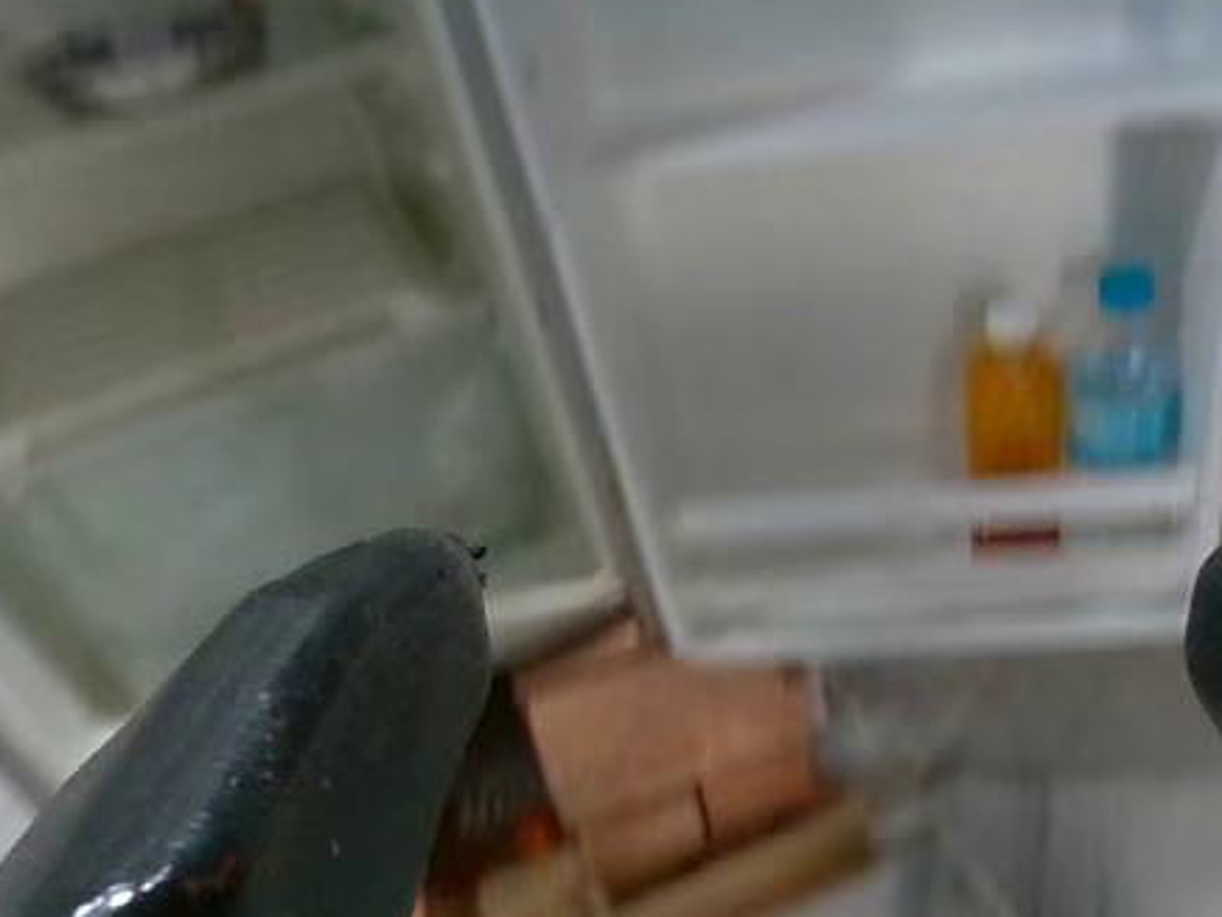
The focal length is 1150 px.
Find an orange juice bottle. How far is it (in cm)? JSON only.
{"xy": [1013, 363], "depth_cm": 66.7}
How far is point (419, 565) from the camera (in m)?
0.09
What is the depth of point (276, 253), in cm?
88.1
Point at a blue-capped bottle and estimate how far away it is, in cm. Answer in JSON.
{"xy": [1125, 377], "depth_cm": 65.5}
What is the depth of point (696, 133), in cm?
58.7
